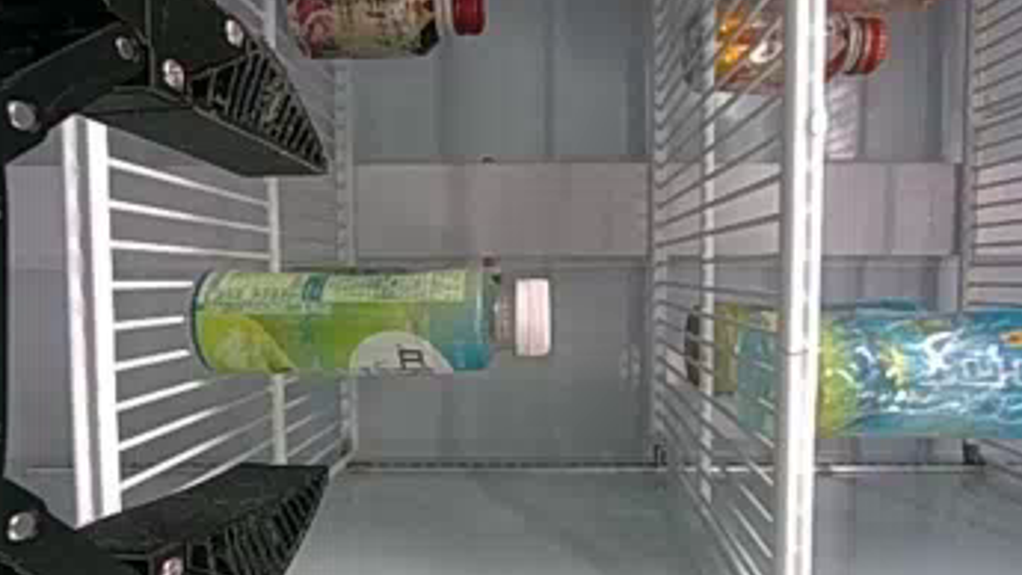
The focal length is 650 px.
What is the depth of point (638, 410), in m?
0.599
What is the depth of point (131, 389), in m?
0.538
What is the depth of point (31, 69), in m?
0.100
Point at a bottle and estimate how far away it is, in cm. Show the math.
Location: (342, 324)
Opposite edges: (194, 323), (549, 323)
Apparent span = 549 − 194 = 355 px
Physical span ≈ 17.7 cm
Depth = focal length × physical span / apparent span = 650 × 17.7 / 355 = 32.4 cm
